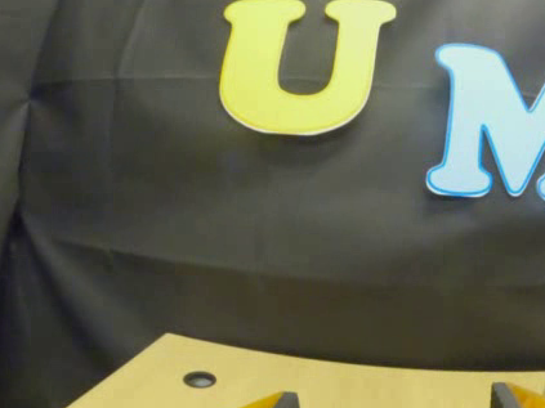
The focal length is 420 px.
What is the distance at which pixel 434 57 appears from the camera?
0.694m

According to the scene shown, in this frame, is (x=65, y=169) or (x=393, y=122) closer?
(x=393, y=122)

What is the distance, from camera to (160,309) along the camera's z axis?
86.9 cm

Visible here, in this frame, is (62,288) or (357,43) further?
(62,288)

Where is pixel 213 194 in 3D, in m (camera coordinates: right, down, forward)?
(-0.119, -0.021, 0.815)

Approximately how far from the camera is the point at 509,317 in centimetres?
66.1

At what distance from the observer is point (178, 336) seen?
2.863ft

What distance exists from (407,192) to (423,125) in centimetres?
14.4

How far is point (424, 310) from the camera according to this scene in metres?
0.711

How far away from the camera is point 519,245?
650 mm

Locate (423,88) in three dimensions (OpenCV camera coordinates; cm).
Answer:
(26.9, -24.9, 69.9)

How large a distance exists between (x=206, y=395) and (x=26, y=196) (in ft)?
2.444

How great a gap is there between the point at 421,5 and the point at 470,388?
33.99 inches

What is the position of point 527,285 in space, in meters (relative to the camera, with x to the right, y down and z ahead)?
(0.469, 0.175, 0.647)

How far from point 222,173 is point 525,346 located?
2.361 feet

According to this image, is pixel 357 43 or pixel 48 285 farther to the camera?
pixel 48 285

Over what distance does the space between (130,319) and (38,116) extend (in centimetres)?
62.9

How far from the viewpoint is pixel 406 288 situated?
720 mm

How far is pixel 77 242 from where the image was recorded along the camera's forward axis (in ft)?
3.030

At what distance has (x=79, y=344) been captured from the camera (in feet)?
3.090

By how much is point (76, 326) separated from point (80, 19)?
2.886 ft
